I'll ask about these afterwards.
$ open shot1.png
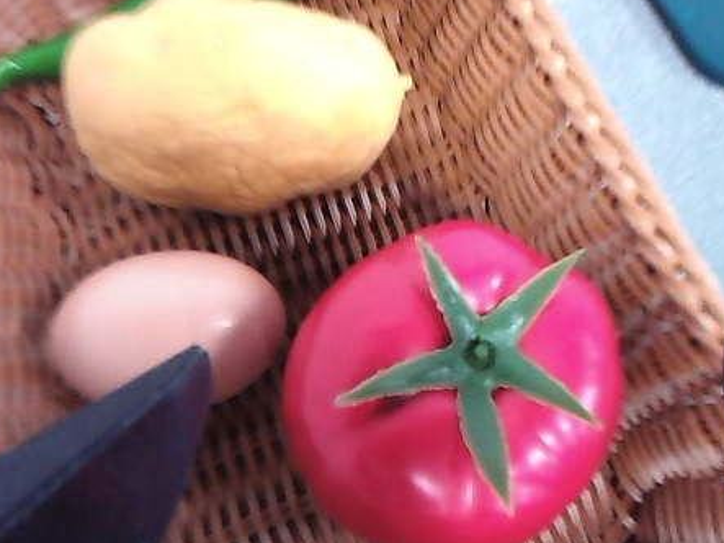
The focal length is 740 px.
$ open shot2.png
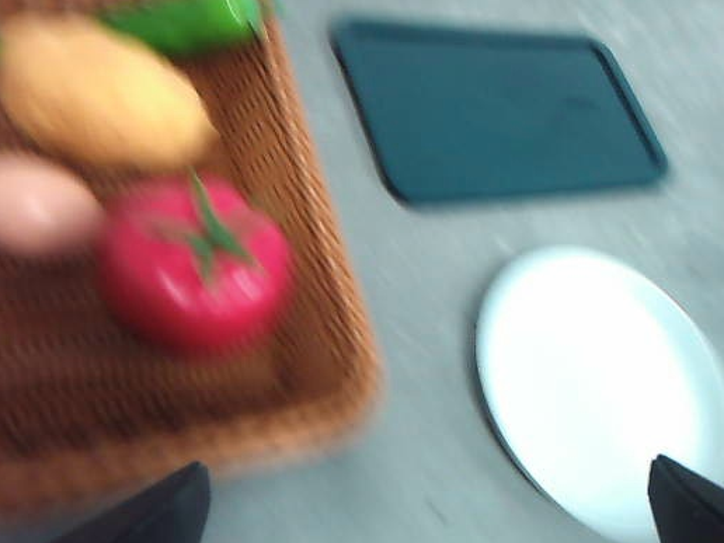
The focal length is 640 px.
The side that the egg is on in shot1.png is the left.
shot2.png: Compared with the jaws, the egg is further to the left in the image.
